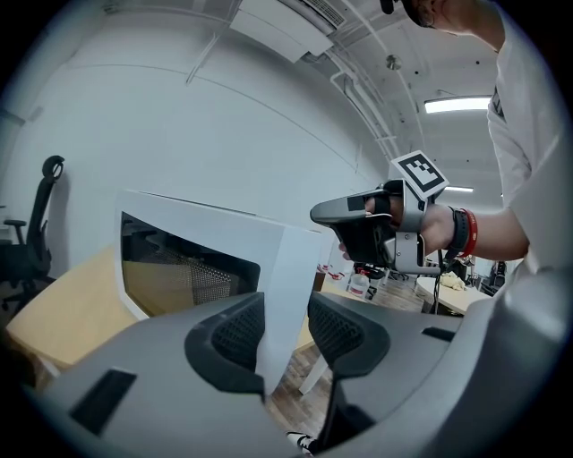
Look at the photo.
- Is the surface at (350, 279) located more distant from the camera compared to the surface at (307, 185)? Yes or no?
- Yes
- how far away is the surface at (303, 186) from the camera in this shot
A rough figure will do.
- 1.7 m
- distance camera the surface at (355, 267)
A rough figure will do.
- 2.1 m
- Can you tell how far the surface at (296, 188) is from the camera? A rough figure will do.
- 1.6 m
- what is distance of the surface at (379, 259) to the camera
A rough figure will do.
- 0.2 m
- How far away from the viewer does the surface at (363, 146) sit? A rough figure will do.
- 2.4 m
